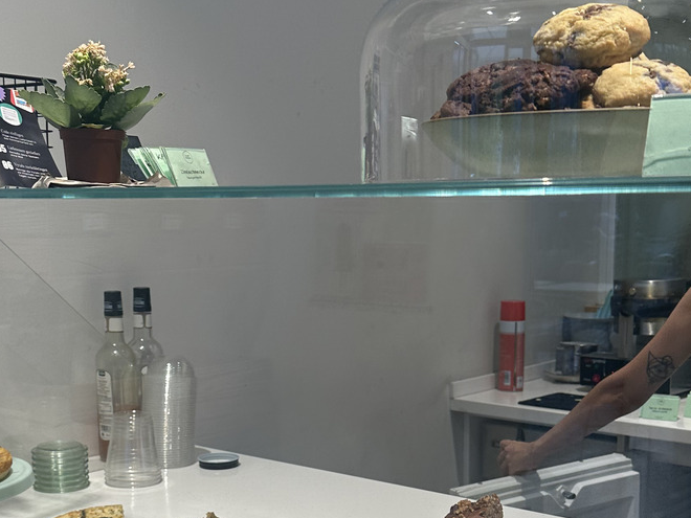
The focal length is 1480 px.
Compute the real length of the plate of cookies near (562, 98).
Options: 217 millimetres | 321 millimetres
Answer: 217 millimetres
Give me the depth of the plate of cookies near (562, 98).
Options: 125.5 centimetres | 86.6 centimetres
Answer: 125.5 centimetres
